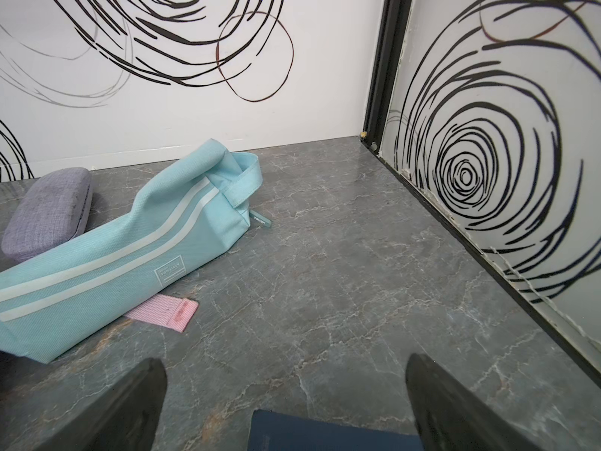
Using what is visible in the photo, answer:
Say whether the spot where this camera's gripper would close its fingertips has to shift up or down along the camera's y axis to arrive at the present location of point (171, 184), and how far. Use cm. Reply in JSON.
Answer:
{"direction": "up", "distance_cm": 8.0}

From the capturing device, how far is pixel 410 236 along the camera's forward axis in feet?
0.927

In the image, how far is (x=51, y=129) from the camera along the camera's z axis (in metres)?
0.380

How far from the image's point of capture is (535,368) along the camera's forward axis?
18.8 centimetres

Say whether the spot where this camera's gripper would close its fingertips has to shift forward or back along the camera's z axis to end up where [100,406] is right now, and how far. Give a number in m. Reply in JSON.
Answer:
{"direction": "back", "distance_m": 0.030}

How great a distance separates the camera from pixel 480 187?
317 millimetres

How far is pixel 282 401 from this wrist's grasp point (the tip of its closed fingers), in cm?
9.6

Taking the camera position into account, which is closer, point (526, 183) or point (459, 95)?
point (526, 183)

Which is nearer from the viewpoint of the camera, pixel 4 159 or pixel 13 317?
pixel 13 317

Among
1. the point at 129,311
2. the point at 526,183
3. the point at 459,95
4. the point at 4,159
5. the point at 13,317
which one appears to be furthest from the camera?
the point at 4,159

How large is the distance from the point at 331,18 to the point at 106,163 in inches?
17.35

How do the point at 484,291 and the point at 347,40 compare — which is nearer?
the point at 484,291

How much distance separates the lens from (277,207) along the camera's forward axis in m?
0.318

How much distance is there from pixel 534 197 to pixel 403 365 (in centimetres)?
21.0

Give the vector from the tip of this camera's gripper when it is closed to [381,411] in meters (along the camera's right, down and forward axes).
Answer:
(0.059, 0.062, 0.072)

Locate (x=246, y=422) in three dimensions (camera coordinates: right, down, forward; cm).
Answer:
(-3.5, 11.8, 16.0)

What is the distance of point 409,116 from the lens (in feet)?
1.393

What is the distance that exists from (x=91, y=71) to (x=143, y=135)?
0.102 m

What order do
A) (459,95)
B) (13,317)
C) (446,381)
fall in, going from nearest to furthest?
1. (446,381)
2. (13,317)
3. (459,95)

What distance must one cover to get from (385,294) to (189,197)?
0.189 meters

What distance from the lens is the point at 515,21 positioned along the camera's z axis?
256 mm

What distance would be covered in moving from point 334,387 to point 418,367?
0.105 metres

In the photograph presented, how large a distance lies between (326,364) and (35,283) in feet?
0.651

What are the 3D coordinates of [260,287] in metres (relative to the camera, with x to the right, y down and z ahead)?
(-0.038, 0.054, 0.232)

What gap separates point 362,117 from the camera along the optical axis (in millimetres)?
492

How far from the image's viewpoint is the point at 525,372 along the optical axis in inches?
7.31

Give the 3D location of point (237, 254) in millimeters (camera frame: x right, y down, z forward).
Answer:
(-67, 28, 260)
